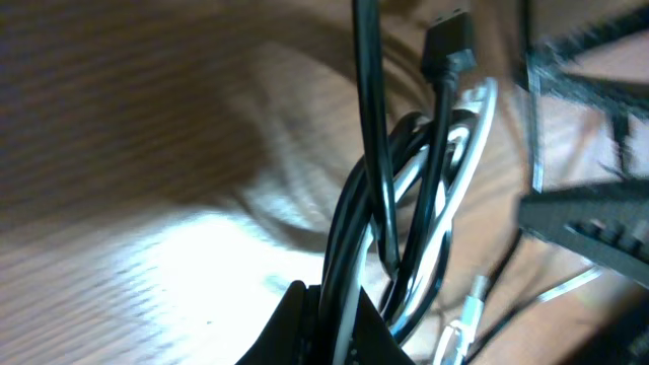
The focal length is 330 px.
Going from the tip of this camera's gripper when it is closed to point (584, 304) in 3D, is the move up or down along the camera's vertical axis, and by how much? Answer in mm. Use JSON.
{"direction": "down", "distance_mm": 67}

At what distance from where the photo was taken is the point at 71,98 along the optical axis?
0.089 m

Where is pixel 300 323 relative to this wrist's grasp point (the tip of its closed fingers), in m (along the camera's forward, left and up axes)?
(-0.023, 0.005, 0.003)

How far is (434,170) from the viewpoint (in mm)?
91

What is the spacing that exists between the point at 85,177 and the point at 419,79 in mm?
123

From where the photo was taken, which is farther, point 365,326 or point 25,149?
point 25,149

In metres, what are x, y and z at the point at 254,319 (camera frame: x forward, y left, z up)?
(0.137, 0.030, -0.057)

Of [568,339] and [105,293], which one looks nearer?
[105,293]

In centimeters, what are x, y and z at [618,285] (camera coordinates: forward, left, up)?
(28.6, -25.5, -9.0)

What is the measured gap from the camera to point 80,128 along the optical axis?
3.63 inches

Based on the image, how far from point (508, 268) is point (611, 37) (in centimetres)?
13.5

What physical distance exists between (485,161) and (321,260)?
97 mm

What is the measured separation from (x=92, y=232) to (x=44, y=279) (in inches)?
0.77

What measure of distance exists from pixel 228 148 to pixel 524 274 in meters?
0.207

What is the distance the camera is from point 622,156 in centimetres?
22.4

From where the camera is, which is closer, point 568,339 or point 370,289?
point 370,289

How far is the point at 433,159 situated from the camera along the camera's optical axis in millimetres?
91

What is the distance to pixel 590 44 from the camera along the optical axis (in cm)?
13.1

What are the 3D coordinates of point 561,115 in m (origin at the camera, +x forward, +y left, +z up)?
(0.182, -0.131, 0.038)

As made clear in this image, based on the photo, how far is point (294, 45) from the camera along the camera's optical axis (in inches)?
4.36

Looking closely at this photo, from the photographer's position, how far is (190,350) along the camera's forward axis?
128mm

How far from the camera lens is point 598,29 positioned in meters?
0.128

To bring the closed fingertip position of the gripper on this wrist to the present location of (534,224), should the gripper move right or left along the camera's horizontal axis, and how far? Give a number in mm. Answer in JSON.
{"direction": "right", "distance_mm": 67}

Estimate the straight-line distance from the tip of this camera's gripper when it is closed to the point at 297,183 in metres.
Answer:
0.047

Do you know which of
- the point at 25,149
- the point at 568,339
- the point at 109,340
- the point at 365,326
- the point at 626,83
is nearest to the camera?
the point at 365,326

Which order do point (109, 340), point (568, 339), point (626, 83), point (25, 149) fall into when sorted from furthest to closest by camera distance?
point (568, 339) → point (626, 83) → point (109, 340) → point (25, 149)

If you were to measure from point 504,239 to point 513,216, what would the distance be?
0.049 feet
